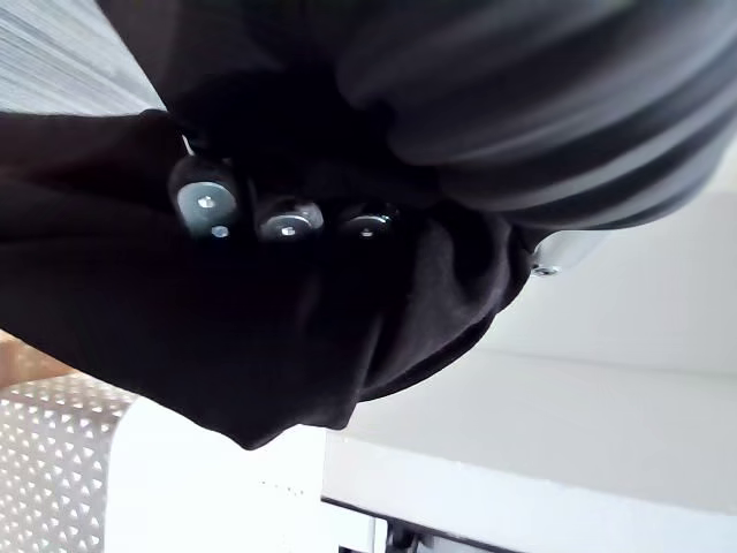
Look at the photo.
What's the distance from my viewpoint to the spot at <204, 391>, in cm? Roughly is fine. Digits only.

8

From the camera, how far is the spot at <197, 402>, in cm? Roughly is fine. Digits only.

8

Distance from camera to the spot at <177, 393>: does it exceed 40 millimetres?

yep

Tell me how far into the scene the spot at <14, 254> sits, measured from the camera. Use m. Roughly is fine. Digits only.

0.08

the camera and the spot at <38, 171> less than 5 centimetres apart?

nope

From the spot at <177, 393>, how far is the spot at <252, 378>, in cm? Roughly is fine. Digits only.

2

